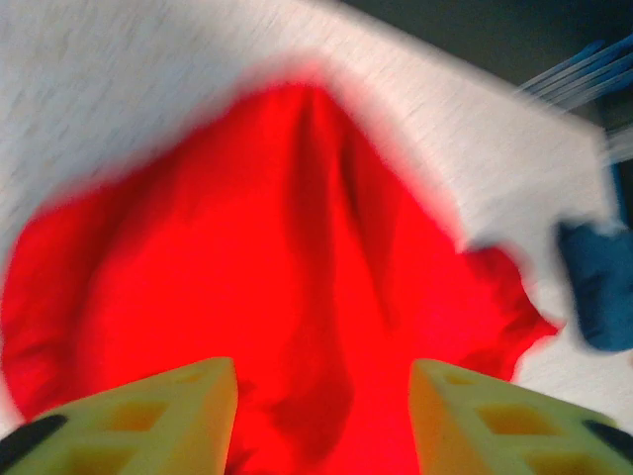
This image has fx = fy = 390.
For this image, determine the depth of the spot at pixel (x=609, y=259).
A) 128cm
B) 46cm
C) 77cm
D) 27cm

B)

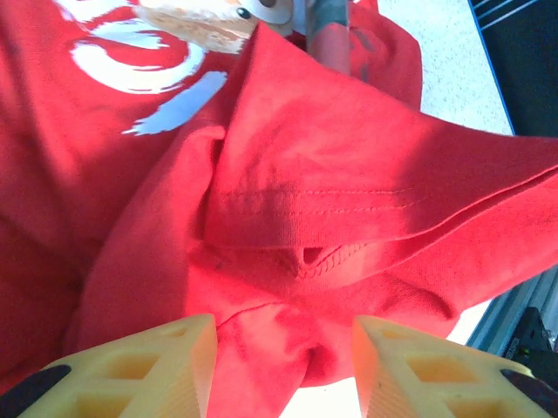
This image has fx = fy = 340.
For this image, determine the depth of the spot at pixel (x=132, y=144).
A) 18cm
B) 6cm
C) 8cm
D) 12cm

D)

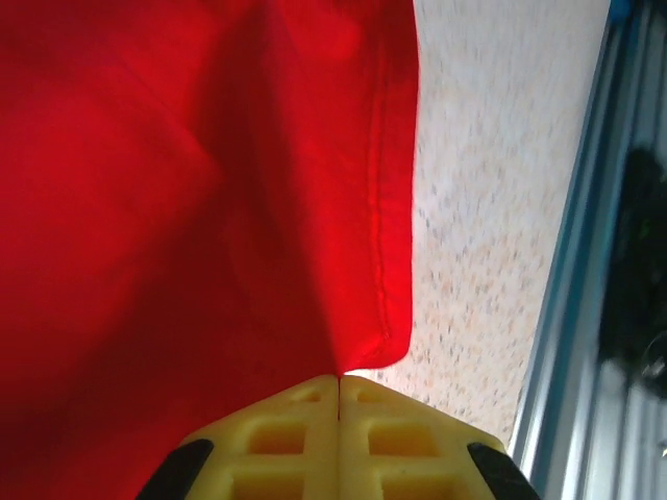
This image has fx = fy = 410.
For this image, determine the depth of the spot at pixel (x=189, y=248).
A) 16cm
B) 31cm

A)

